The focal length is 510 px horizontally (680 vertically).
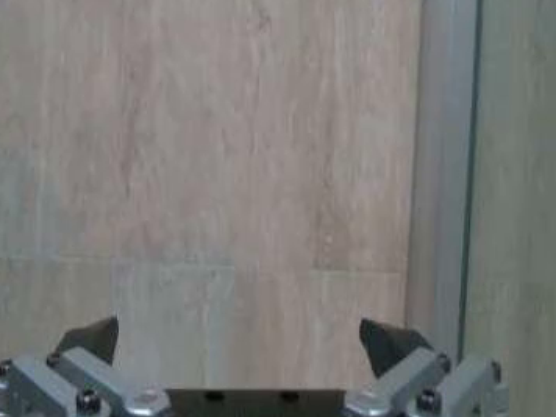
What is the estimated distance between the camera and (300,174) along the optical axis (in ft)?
1.49

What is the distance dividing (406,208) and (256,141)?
144mm

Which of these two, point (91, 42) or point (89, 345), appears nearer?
point (89, 345)

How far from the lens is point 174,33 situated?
0.42m

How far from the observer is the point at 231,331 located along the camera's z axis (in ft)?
1.47

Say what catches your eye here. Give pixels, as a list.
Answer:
- glass panel [553, 80]

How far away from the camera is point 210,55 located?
1.415 ft

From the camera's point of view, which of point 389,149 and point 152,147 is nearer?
point 152,147

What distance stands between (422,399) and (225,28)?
0.34 m

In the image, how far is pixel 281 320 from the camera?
0.46m

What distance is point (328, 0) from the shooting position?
455mm

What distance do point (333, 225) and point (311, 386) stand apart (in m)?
0.11

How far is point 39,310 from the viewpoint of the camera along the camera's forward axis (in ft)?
1.33

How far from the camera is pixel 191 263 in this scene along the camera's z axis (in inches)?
17.16

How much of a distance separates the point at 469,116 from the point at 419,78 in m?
0.06

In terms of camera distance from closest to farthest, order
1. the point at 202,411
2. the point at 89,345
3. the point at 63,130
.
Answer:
the point at 202,411 → the point at 89,345 → the point at 63,130

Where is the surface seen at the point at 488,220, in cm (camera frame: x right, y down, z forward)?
(18.3, 0.7, 47.8)

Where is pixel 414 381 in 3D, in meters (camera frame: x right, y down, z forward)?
(0.036, 0.035, 0.145)
